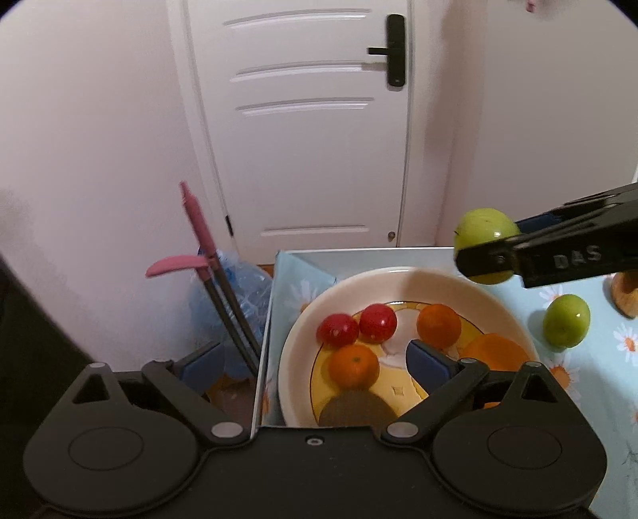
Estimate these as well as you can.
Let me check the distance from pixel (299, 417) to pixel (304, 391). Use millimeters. 29 millimeters
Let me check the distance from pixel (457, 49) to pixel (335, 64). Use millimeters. 451 millimeters
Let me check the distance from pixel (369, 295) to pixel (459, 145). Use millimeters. 991 millimeters
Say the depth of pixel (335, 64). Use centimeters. 82.7 centimeters
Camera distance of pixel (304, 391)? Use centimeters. 20.5 centimeters
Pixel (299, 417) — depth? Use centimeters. 17.7 centimeters
